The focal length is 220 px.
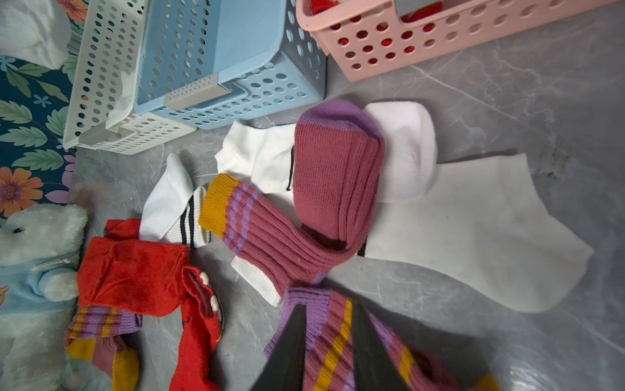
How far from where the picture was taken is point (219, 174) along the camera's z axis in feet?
0.892

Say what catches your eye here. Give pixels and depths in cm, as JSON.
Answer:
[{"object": "maroon sock", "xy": [337, 342], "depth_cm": 17.7}]

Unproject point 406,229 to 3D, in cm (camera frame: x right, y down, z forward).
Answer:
(6.8, 3.0, 17.6)

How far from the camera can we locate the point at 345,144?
0.174 meters

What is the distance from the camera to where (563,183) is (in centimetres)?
14.1

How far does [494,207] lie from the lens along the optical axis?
150 mm

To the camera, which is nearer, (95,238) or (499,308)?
(499,308)

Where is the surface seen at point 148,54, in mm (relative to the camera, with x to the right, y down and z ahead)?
(-203, -148, 254)

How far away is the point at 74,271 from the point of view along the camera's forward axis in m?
0.406

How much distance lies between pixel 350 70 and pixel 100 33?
47.2cm

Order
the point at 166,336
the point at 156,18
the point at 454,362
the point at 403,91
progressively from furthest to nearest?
1. the point at 166,336
2. the point at 156,18
3. the point at 403,91
4. the point at 454,362

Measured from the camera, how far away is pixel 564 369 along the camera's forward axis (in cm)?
12.8

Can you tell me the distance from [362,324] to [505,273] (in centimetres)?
12.2

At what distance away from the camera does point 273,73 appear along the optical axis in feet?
0.599

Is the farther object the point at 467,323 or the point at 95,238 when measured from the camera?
the point at 95,238

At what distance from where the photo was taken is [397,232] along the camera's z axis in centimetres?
17.9

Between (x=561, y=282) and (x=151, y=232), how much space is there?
1.408ft

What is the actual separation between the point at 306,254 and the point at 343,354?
7.7cm
